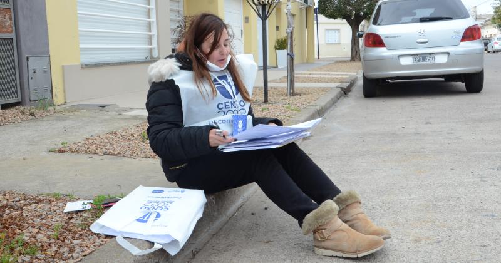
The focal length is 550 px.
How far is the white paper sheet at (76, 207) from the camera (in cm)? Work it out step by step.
Edge pixels: (64, 208), (92, 204)
Actual size ≈ 15.8 cm
Size in the image = sqrt((92 - 64)^2 + (208 - 204)^2) = 28 px
Depth = focal length * actual size / size in the image = 550 * 15.8 / 28 = 310.4 cm
